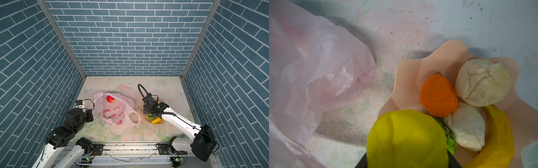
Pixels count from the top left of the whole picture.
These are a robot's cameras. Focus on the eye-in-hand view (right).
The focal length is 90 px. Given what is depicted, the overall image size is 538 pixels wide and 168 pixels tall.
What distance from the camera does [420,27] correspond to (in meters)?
0.242

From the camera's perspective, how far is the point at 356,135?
231mm

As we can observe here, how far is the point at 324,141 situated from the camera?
0.236 metres

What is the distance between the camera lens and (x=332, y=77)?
0.140m

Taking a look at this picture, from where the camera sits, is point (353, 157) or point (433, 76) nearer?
point (433, 76)

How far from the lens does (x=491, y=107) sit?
173 mm

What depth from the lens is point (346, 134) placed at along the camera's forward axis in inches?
9.19

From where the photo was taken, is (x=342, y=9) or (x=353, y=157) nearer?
(x=353, y=157)

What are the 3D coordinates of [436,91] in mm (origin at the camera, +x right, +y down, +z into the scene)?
(50, 6, 153)

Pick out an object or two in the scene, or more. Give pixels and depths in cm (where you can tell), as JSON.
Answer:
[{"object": "yellow round fruit", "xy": [407, 138]}, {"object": "bowl", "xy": [407, 81], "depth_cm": 18.8}]

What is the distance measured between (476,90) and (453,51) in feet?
0.247

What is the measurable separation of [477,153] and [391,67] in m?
0.240

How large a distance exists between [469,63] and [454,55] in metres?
0.038

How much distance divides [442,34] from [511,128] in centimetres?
22.3

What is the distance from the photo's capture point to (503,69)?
11.5 centimetres

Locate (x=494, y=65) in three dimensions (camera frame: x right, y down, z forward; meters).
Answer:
(0.109, -0.026, 0.116)

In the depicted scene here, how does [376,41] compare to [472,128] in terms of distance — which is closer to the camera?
[472,128]

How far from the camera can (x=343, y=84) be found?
6.08 inches
